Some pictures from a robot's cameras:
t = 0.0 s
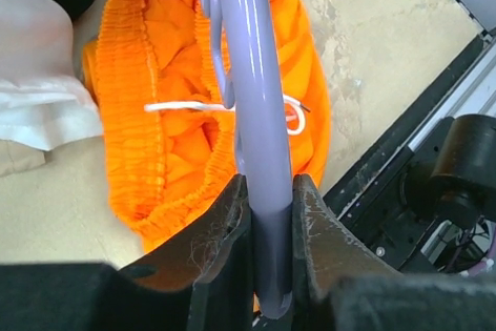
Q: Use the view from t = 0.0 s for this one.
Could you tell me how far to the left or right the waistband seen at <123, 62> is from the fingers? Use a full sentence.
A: In the left-right direction, the waistband seen at <123, 62> is displaced from the claw by 13.9 centimetres left.
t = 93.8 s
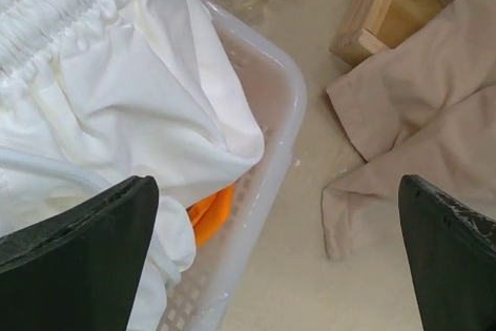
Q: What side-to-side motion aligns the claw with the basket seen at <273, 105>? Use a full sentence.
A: To line the gripper up with the basket seen at <273, 105>, it needs to move 1.2 centimetres left.
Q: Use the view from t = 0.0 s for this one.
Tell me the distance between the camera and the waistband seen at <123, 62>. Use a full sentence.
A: By my estimate, the waistband seen at <123, 62> is 37.5 centimetres from the camera.
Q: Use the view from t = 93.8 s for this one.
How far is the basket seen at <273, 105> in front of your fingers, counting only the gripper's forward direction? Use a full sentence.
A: The approach-axis offset between the TCP and the basket seen at <273, 105> is 15.0 centimetres.
